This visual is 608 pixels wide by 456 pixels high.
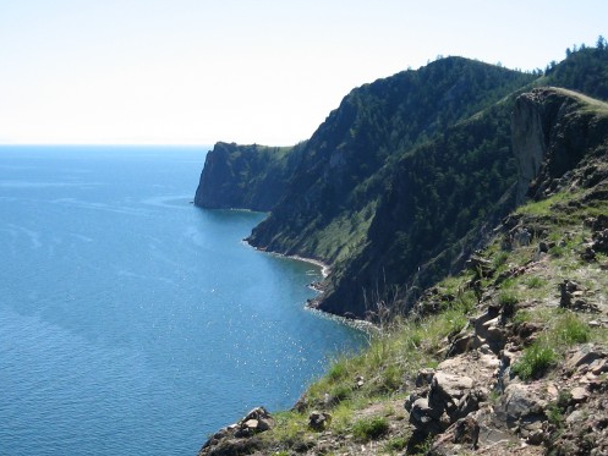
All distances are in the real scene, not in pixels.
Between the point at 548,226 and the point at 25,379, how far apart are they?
56.0 meters

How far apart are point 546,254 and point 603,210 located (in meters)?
5.86

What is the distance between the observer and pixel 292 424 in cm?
1648

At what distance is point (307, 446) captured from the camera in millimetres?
15262

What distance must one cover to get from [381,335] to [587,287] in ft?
19.2

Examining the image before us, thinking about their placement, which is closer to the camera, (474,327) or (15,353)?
(474,327)

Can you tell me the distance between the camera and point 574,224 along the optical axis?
87.5 feet

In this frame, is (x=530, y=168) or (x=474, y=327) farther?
(x=530, y=168)

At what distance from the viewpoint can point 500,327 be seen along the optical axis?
53.6 feet

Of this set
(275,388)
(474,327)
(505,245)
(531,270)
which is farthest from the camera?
(275,388)

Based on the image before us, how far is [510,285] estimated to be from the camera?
19949mm

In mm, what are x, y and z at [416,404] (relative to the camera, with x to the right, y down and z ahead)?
(2177, 3438, 13976)

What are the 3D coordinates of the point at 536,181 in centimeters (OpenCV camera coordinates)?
(1319, -255, 4250)

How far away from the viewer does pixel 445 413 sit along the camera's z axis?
43.9 feet

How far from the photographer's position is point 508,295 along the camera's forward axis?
1849 cm

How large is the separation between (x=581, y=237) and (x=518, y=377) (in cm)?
1230

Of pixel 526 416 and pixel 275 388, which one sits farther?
pixel 275 388

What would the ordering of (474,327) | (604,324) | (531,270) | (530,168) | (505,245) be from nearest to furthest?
(604,324), (474,327), (531,270), (505,245), (530,168)

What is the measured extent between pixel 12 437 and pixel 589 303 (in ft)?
166

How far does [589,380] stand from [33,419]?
55310 millimetres

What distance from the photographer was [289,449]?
15.4 metres

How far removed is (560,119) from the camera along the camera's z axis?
4339 centimetres

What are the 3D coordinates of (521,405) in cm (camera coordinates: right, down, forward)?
(355, 292, 1187)
